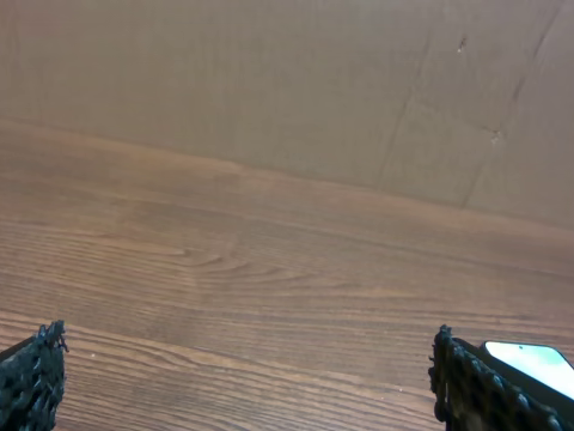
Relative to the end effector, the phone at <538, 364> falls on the right.
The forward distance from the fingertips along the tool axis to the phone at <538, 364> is 0.17 m.
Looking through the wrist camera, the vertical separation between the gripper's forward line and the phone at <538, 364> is 0.19 m down.
